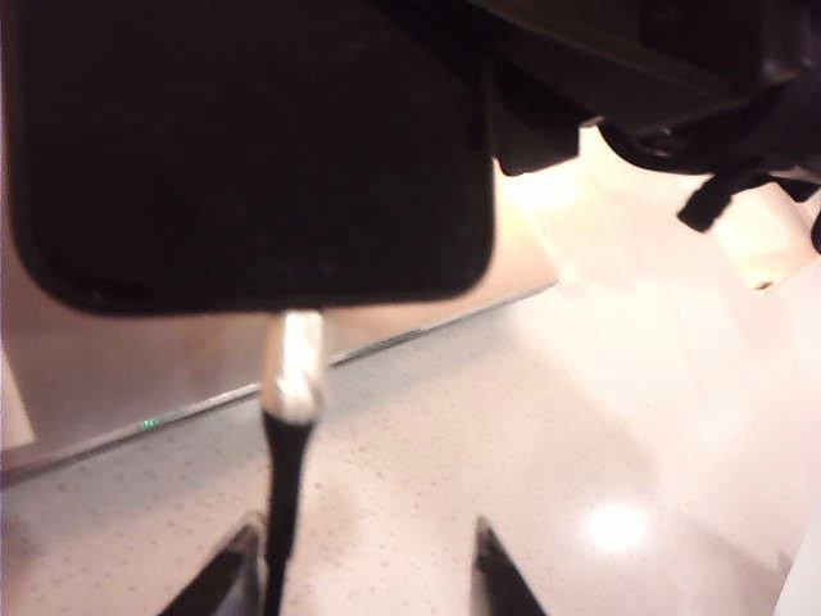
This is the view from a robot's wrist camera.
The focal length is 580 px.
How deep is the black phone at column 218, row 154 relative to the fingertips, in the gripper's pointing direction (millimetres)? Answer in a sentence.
The fingertips would come level with the black phone at column 218, row 154 after a forward move of 25mm.
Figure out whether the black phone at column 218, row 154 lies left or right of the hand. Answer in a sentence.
To reach the black phone at column 218, row 154, the hand has to go left.
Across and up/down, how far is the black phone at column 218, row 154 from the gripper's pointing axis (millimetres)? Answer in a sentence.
The sideways and vertical offset from the gripper's axis to the black phone at column 218, row 154 is 22mm to the left and 57mm up.
